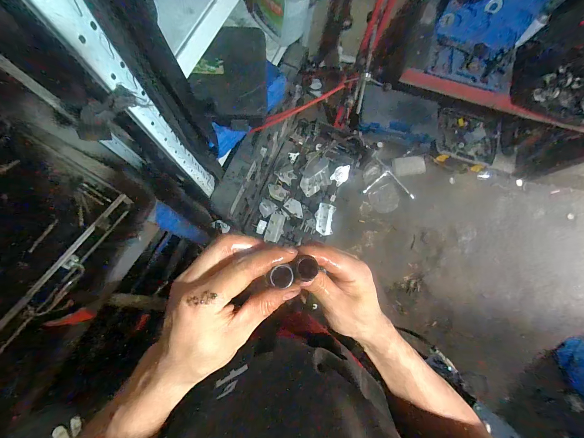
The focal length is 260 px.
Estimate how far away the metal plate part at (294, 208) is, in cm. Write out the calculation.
Endpoints: (286, 201), (303, 218)
True size: about 13.0 cm
Size in pixels = sqrt((303 - 286)^2 + (218 - 201)^2) = 24 px
Distance = focal length * true size / size in pixels = 260 * 13.0 / 24 = 140.8 cm
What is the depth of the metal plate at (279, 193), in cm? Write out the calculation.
Endpoints: (267, 186), (288, 197)
True size: about 12.7 cm
Size in pixels = sqrt((288 - 267)^2 + (197 - 186)^2) = 24 px
Distance = focal length * true size / size in pixels = 260 * 12.7 / 24 = 137.6 cm
